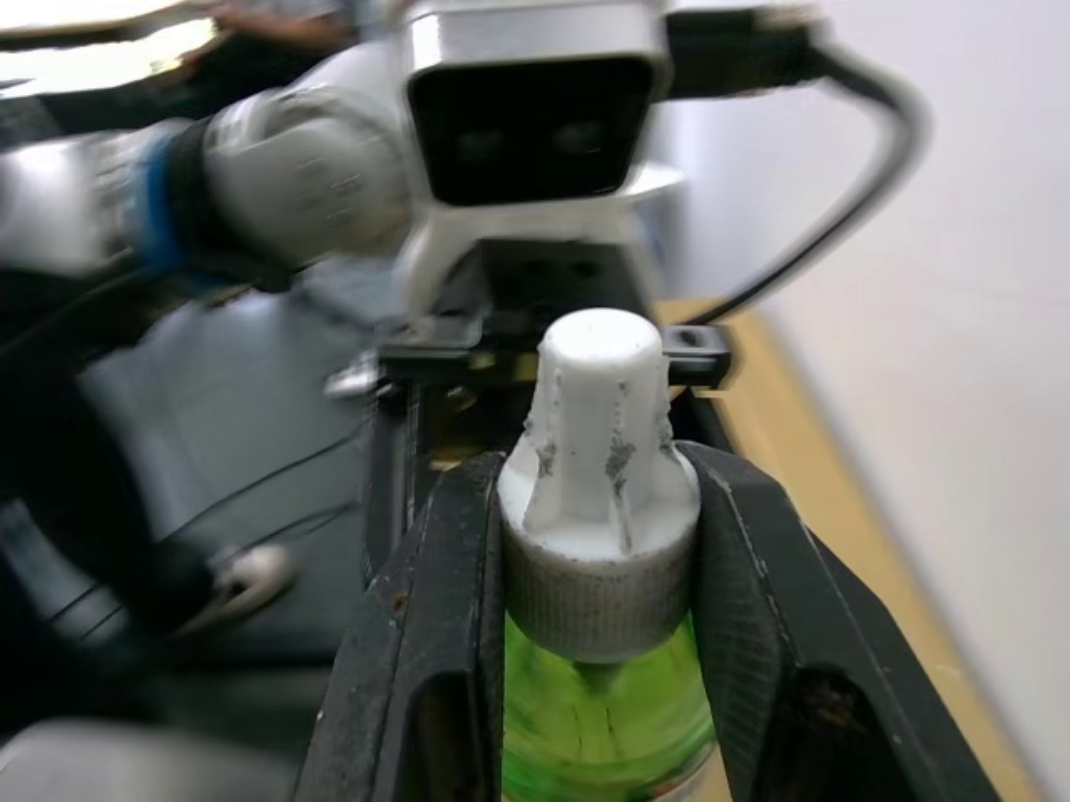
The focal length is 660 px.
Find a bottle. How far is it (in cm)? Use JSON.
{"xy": [580, 617], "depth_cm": 7.9}
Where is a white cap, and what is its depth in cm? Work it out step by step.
Location: (596, 485)
Edge pixels: (598, 309), (598, 662)
Apparent span = 662 - 309 = 353 px
Physical span ≈ 4.4 cm
Depth = focal length × physical span / apparent span = 660 × 4.4 / 353 = 8.2 cm
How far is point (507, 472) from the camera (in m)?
0.085
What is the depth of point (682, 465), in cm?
8.3
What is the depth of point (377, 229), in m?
0.226
